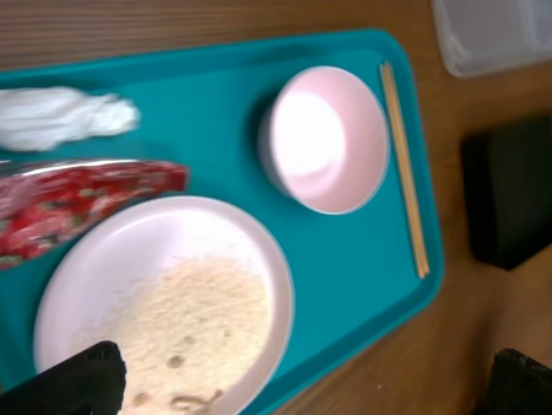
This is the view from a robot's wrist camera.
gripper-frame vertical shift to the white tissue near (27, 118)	26 millimeters up.
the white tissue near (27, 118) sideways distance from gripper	160 millimeters to the left.
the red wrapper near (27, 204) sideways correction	169 millimeters to the left.
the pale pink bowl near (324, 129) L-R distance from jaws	15 millimeters to the right.
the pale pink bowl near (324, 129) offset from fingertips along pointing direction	288 millimeters.
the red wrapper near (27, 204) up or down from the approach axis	Down.
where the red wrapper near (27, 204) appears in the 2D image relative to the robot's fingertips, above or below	Above.
